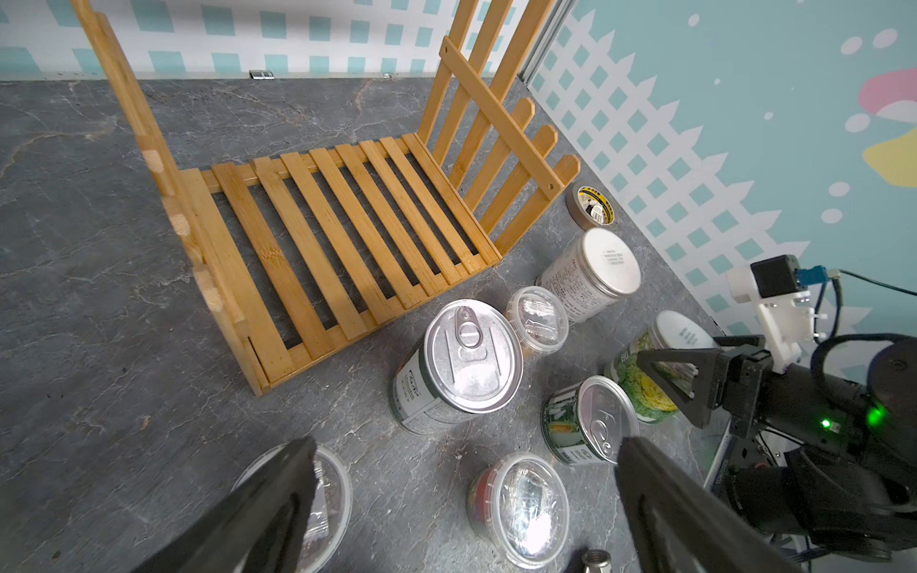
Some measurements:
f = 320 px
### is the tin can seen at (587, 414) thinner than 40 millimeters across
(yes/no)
No.

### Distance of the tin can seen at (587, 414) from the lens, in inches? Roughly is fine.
12

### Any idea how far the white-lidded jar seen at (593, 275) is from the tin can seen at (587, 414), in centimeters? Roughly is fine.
13

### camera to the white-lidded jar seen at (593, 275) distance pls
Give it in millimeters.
350

